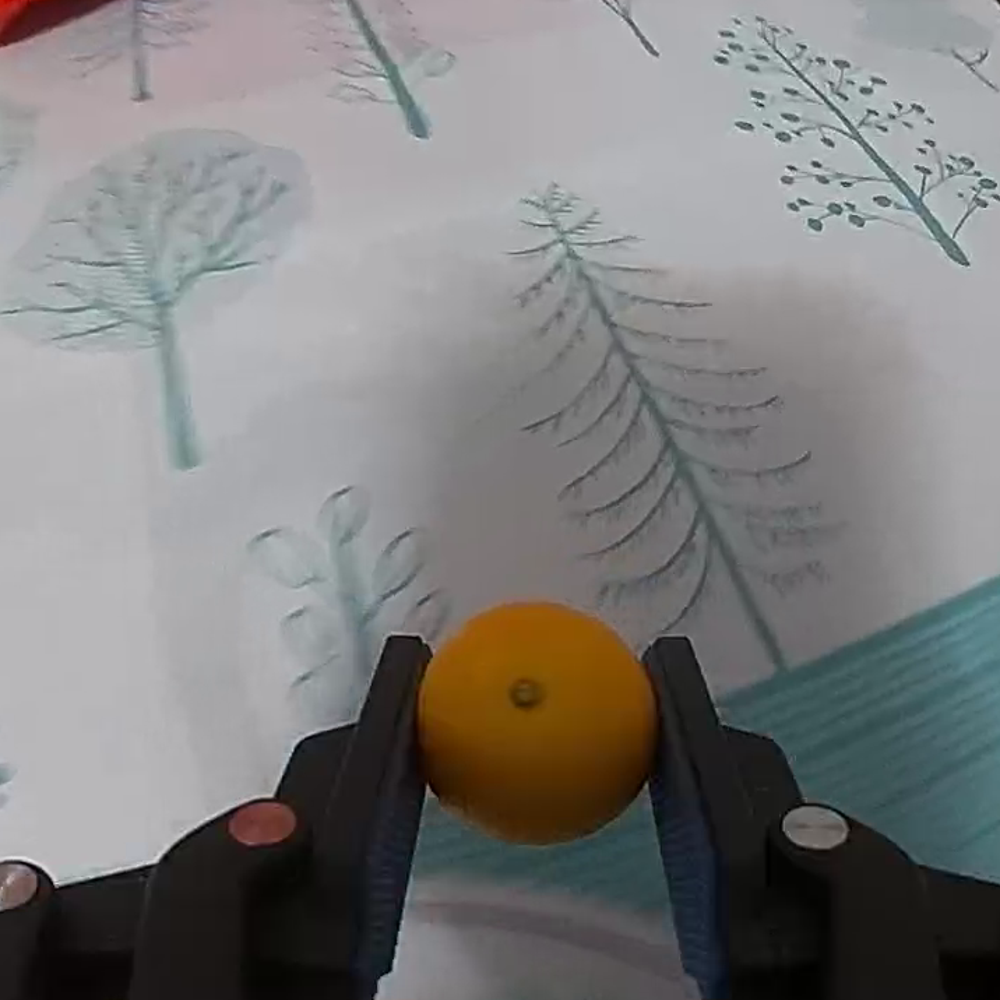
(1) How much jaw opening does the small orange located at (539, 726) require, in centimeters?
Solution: 2.8
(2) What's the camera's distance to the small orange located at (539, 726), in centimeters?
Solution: 9.1
